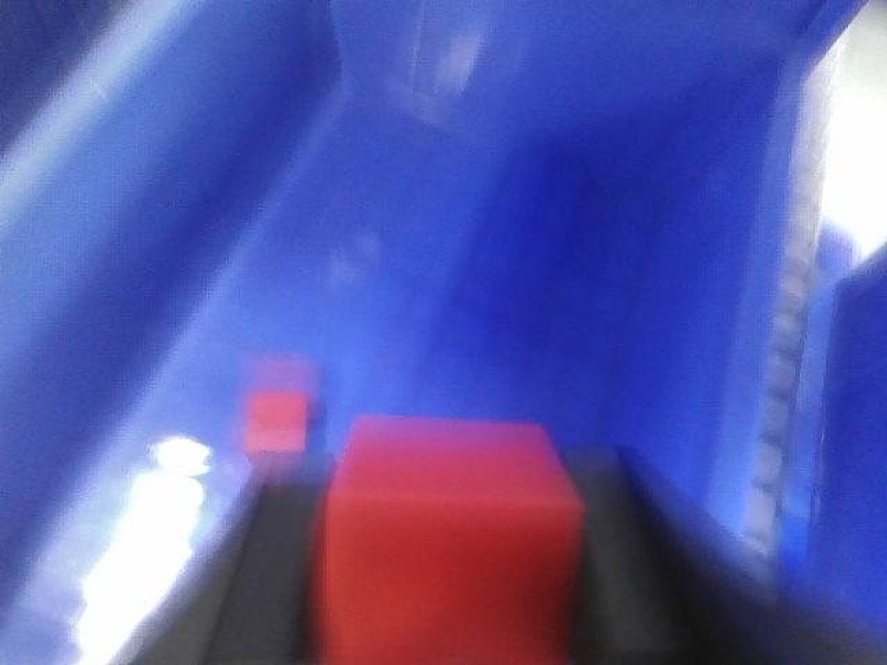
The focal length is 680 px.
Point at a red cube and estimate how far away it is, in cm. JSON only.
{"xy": [453, 516], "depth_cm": 9.0}
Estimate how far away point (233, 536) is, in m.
0.091
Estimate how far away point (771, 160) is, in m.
0.384
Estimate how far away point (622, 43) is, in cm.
45.8
